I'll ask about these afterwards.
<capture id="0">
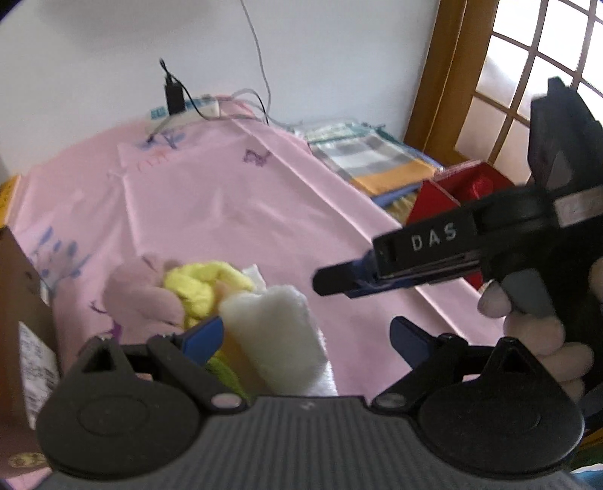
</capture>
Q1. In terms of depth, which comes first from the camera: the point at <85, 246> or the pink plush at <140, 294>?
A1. The pink plush at <140, 294>.

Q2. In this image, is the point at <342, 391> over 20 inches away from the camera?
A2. No.

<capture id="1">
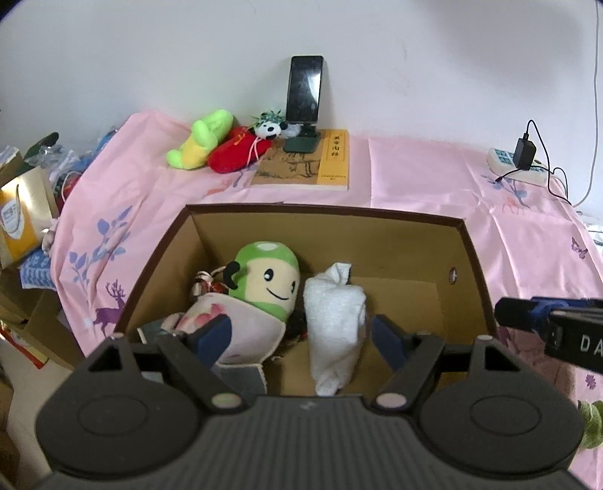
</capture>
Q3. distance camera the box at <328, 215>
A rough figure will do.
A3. Roughly 12 inches.

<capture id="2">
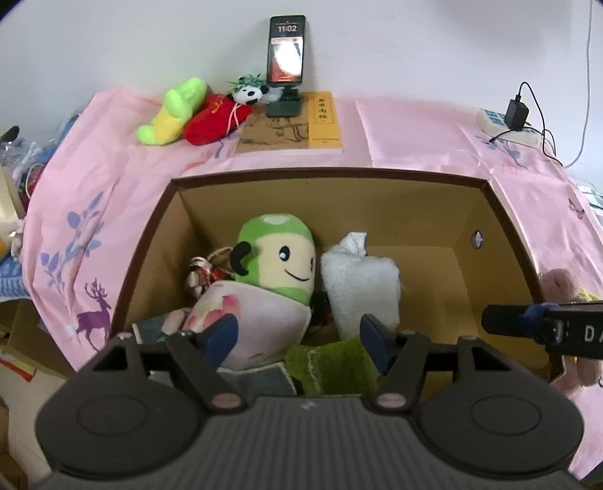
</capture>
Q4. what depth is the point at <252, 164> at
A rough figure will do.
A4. Roughly 17 inches.

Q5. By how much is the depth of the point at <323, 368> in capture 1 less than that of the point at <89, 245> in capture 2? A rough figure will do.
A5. 4 inches.

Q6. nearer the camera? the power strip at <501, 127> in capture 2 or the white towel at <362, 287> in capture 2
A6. The white towel.

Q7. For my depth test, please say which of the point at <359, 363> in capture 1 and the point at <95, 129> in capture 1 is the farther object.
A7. The point at <95, 129> in capture 1.

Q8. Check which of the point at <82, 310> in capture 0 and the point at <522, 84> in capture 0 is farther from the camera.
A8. The point at <522, 84> in capture 0.

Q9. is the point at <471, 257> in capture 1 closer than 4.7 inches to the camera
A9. No.

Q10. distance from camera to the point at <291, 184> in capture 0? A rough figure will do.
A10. Roughly 16 inches.

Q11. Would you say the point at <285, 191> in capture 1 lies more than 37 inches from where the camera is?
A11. No.

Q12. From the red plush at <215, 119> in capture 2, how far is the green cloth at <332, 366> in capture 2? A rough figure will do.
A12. Roughly 19 inches.

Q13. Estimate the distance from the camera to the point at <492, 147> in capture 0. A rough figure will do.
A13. Roughly 43 inches.

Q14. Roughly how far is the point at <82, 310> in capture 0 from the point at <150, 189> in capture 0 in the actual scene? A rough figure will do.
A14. Roughly 8 inches.

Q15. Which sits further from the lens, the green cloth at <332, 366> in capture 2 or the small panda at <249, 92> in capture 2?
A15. The small panda.

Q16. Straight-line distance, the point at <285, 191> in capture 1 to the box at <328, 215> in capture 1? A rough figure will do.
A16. Roughly 8 inches.

